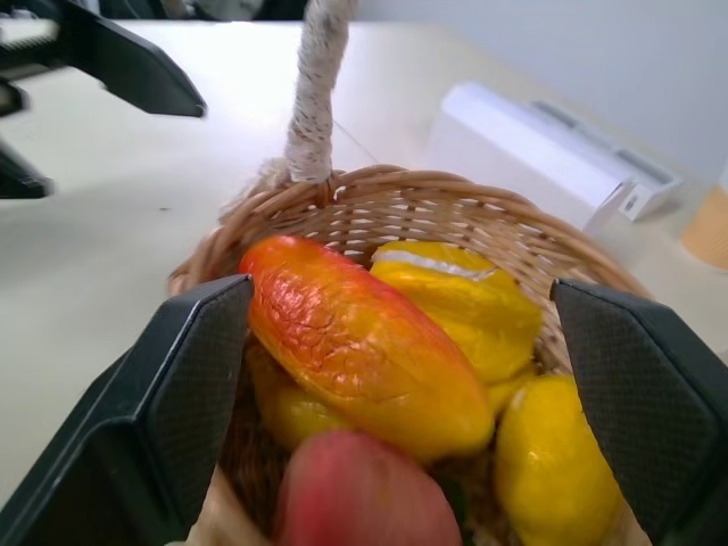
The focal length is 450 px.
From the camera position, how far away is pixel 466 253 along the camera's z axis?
0.776ft

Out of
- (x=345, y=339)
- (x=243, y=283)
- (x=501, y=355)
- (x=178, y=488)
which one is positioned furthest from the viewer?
(x=501, y=355)

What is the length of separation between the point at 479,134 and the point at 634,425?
1.095 feet

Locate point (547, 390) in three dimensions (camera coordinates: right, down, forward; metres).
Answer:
(0.083, 0.052, 0.196)

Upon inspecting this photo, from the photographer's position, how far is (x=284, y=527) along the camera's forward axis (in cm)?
12.2

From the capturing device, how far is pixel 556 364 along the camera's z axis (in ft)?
0.741

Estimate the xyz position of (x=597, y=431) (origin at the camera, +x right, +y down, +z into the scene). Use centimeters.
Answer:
(4.5, 3.0, 8.3)

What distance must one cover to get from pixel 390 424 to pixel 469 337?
0.227 feet

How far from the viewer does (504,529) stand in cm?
18.6

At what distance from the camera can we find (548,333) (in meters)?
0.229

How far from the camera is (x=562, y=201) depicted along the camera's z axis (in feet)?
1.103

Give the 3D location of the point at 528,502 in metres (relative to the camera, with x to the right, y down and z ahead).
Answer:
(0.067, 0.090, 0.174)

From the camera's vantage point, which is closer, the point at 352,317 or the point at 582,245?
the point at 352,317

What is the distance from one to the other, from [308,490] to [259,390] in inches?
2.79

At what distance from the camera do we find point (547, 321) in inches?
9.04

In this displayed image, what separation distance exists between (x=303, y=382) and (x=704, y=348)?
0.378 ft

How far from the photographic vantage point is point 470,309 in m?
0.202

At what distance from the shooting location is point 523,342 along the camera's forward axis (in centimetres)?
21.3

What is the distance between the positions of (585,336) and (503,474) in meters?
0.122

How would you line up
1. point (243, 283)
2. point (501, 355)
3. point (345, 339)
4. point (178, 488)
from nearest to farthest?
point (178, 488)
point (243, 283)
point (345, 339)
point (501, 355)

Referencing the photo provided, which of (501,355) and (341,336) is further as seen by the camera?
(501,355)

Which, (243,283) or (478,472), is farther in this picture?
(478,472)
